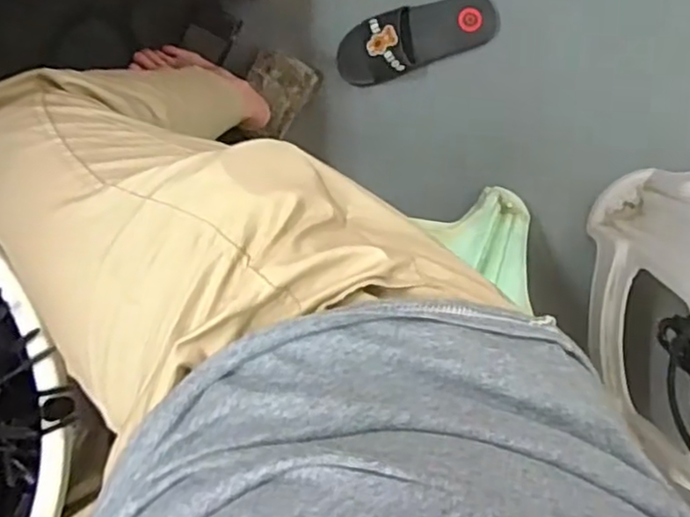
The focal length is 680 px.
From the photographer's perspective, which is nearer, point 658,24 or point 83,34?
point 658,24

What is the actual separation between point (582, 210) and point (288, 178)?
65.5 cm

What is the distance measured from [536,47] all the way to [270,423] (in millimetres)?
761

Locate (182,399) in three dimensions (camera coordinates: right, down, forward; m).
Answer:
(-0.077, 0.067, 0.361)

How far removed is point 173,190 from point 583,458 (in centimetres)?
26.3

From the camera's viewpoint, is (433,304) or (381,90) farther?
(381,90)

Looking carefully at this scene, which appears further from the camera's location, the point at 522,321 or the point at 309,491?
the point at 522,321

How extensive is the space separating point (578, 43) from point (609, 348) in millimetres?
428

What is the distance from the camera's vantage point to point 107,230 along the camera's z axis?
424 mm

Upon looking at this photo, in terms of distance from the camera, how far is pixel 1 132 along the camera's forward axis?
50.3 centimetres

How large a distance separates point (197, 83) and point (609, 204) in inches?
22.25

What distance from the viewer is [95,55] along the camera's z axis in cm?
109.5

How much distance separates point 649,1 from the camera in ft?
2.90

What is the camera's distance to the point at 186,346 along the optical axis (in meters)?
0.37

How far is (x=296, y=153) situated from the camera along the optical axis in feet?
1.37

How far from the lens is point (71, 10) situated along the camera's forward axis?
1045 mm

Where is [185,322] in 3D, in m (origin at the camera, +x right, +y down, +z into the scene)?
(-0.083, 0.032, 0.387)

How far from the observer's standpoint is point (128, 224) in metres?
0.42

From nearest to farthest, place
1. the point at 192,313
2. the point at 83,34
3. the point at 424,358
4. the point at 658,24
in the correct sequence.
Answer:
the point at 424,358 → the point at 192,313 → the point at 658,24 → the point at 83,34

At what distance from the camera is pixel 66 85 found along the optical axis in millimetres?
570

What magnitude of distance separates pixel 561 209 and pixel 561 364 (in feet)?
2.11

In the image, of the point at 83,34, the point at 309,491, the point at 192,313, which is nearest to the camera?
the point at 309,491

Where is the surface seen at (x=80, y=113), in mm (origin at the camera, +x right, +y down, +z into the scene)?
(-190, -109, 515)
